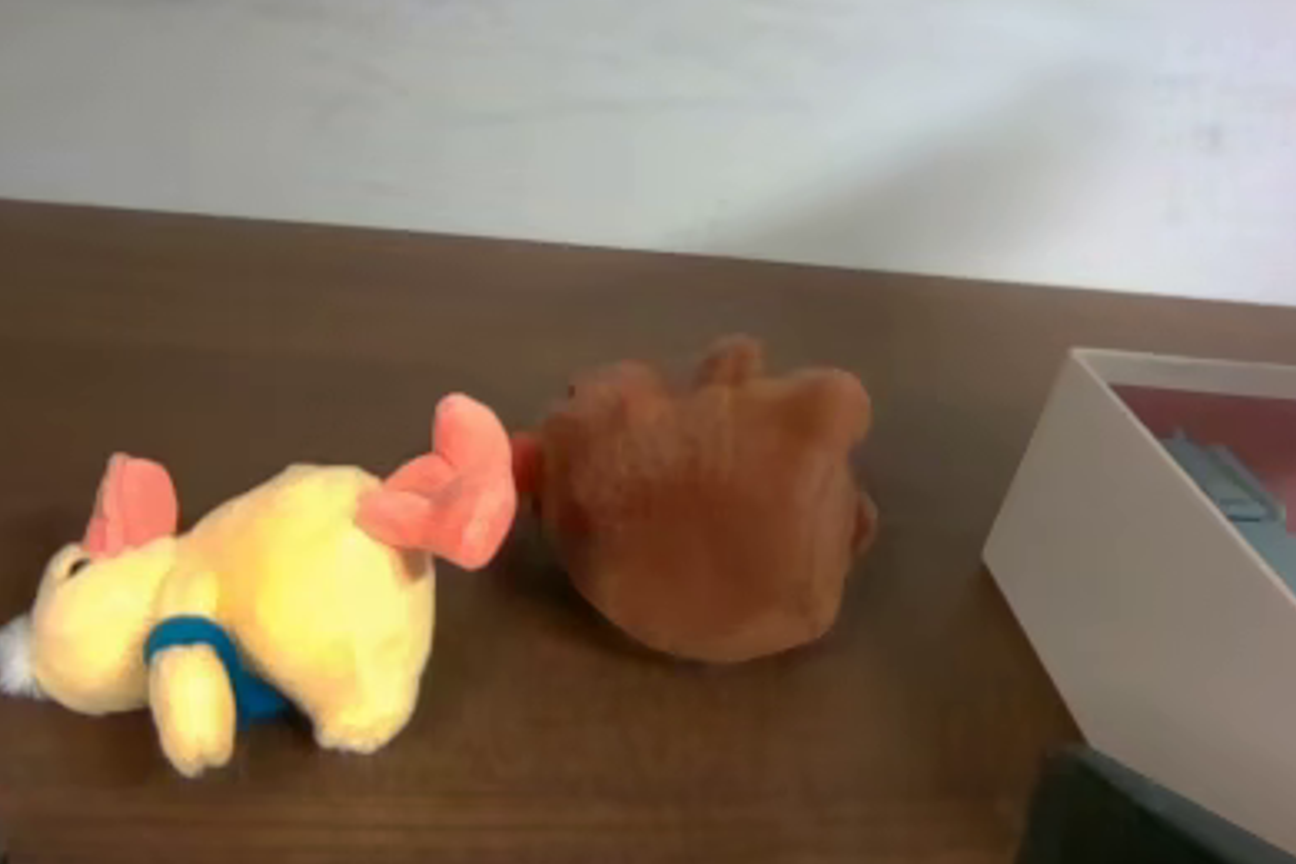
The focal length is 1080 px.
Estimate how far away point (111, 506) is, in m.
0.308
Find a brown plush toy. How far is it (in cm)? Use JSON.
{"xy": [696, 496], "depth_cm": 32.6}
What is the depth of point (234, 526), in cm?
29.4
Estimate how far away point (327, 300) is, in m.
0.547
